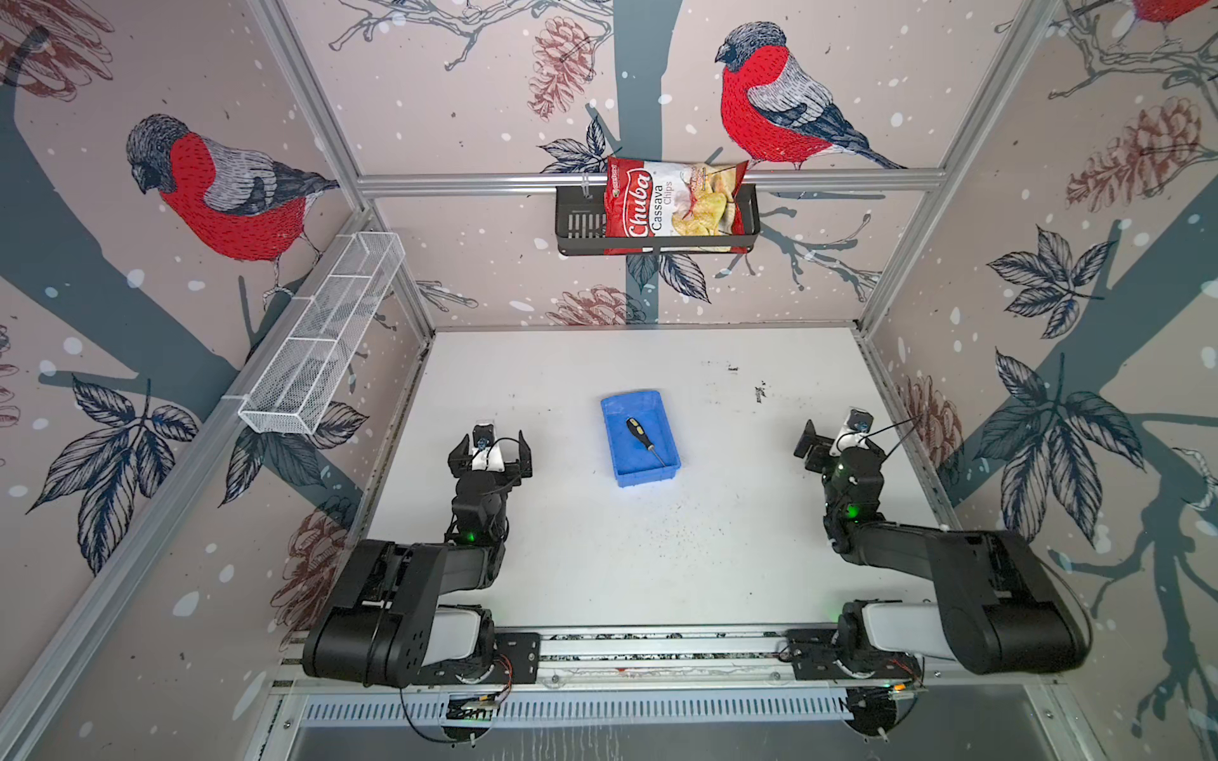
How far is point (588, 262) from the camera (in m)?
1.130
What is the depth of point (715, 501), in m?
0.926
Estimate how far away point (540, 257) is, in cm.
111.7
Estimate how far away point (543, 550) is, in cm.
87.0
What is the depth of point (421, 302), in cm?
120.4
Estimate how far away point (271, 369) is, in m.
0.688
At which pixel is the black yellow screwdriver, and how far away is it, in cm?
(632, 423), 101.0 cm
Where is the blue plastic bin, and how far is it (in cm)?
(634, 464), 98.3 cm
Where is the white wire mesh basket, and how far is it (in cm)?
(297, 387), 71.6 cm
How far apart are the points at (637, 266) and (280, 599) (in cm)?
95.0
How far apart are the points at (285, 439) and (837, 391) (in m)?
1.132
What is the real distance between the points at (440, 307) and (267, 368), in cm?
56.8
